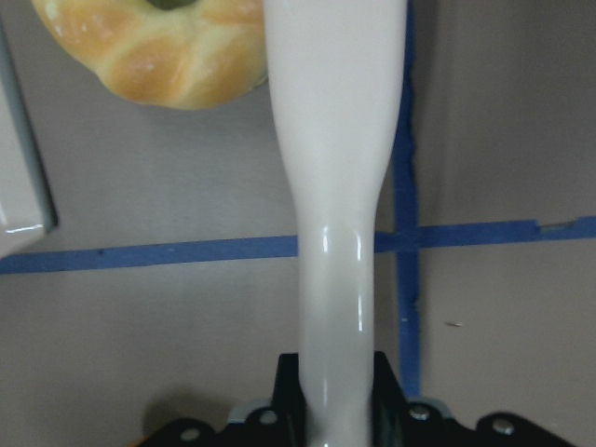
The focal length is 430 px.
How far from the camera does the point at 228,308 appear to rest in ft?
0.668

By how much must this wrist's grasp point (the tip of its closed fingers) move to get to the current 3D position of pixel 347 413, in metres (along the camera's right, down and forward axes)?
(0.002, -0.004, -0.034)

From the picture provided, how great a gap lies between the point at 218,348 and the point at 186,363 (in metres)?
0.019

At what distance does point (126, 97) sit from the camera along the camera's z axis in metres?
0.147

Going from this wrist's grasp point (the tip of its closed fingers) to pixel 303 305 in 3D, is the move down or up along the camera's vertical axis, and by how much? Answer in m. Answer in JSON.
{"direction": "up", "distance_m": 0.035}

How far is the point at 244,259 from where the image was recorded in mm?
195

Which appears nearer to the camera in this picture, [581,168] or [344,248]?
[344,248]

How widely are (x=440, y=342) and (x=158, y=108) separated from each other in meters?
0.163

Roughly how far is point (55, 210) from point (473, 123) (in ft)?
0.606

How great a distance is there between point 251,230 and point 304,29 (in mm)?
99

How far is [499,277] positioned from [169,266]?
149mm

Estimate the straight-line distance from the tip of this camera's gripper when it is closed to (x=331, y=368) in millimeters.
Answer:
39

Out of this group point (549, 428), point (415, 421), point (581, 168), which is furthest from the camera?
point (549, 428)

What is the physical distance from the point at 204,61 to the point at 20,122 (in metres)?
0.098

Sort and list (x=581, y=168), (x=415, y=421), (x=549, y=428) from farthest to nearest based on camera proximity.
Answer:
(x=549, y=428), (x=581, y=168), (x=415, y=421)

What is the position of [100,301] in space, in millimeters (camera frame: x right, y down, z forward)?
(-98, 39, 207)

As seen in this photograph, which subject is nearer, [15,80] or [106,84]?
[106,84]

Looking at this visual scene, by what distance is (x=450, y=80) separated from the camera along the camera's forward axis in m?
0.167

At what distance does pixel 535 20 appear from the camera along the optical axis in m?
0.159

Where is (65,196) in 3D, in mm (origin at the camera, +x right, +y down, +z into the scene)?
(-106, -11, 192)

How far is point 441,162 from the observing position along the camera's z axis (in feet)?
0.580

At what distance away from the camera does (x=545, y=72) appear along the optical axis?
16.4 cm

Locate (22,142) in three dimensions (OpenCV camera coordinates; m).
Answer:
(-0.121, -0.034, 0.184)

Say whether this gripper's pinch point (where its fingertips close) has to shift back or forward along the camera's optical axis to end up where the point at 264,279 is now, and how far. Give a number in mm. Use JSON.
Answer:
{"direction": "forward", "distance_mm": 38}

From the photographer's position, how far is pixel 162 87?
144 millimetres

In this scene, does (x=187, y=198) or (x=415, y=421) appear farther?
(x=187, y=198)

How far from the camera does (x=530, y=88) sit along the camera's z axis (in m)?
0.166
